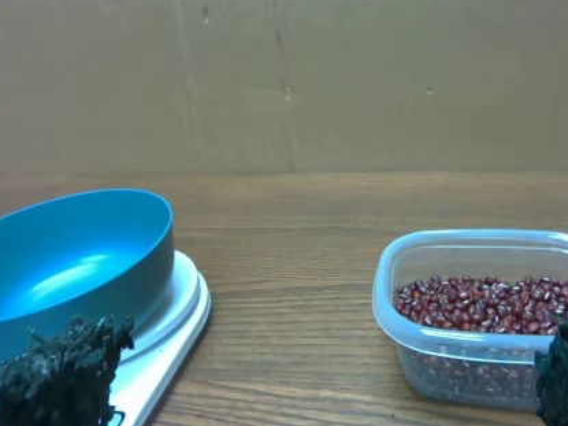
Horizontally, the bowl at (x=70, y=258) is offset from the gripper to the left.
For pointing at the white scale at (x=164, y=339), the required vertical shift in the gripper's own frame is down.
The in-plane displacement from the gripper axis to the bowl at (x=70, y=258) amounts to 23cm to the left and 15cm down.
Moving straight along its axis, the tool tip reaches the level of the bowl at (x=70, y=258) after 25cm.
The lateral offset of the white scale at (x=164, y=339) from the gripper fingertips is 13cm to the left.
